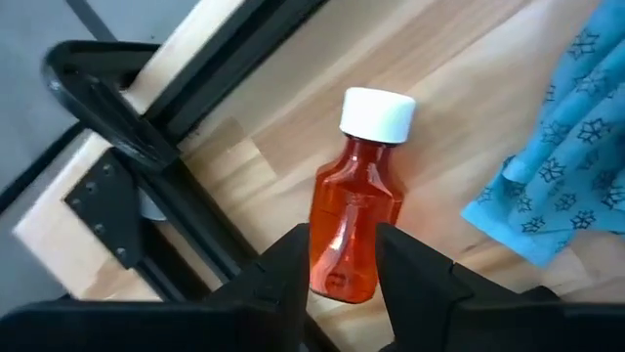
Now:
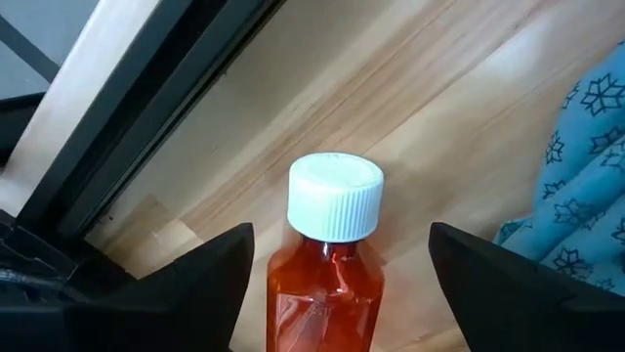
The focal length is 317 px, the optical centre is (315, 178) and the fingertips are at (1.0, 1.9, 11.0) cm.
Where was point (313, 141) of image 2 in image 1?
[366, 78]
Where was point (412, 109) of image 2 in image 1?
[442, 60]
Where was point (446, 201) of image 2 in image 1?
[463, 139]
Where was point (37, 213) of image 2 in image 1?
[156, 113]
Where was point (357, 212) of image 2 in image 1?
[394, 119]
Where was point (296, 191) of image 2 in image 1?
[351, 100]
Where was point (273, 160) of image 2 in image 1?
[333, 93]
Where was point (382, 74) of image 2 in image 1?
[420, 31]
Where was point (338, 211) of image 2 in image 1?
[380, 116]
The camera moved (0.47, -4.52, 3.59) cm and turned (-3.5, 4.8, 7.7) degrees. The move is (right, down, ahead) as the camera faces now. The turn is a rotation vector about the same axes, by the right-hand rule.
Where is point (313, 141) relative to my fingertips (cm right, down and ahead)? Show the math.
In image 1: (366, 78)
Lens distortion: small
With the camera's turn undone = (366, 78) rotated by (3.5, -4.8, -7.7) degrees = (325, 53)
Disparity in y = 53 - 141 = -88 px
Pixels from centre = 53 - 178 = -125 px
Depth = (focal length · move down - pixels from centre · move ahead) / disparity = (317 · (-4.52) - (-125) · 3.59) / (-88) = (-1432.84 - (-448.75)) / (-88) = -984.09 / (-88) = 11.2 cm
Right of the camera = (x - centre x) · depth / focal length = (313 - 315) · 11.2 / 317 = -0.1 cm
Down from the camera = (y - centre y) · depth / focal length = (141 - 178) · 11.2 / 317 = -1.3 cm
From the fingertips = (right, down, depth) - fingertips = (-0.1, -1.3, 11.2) - (1.0, 1.9, 11.0) = (-1.1, -3.2, 0.2) cm
Between the fingers? no
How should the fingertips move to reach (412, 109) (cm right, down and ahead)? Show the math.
In image 1: (442, 60)
Lens distortion: small
With the camera's turn undone = (442, 60) rotated by (3.5, -4.8, -7.7) degrees = (397, 27)
Disparity in y = 27 - 109 = -82 px
Pixels from centre = 27 - 178 = -151 px
Depth = (focal length · move down - pixels from centre · move ahead) / disparity = (317 · (-4.52) - (-151) · 3.59) / (-82) = (-1432.84 - (-542.09)) / (-82) = -890.75 / (-82) = 10.9 cm
Right of the camera = (x - centre x) · depth / focal length = (412 - 315) · 10.9 / 317 = 3.3 cm
Down from the camera = (y - centre y) · depth / focal length = (109 - 178) · 10.9 / 317 = -2.4 cm
From the fingertips = (right, down, depth) - fingertips = (3.3, -2.4, 10.9) - (1.0, 1.9, 11.0) = (2.3, -4.3, -0.1) cm
Between the fingers? no
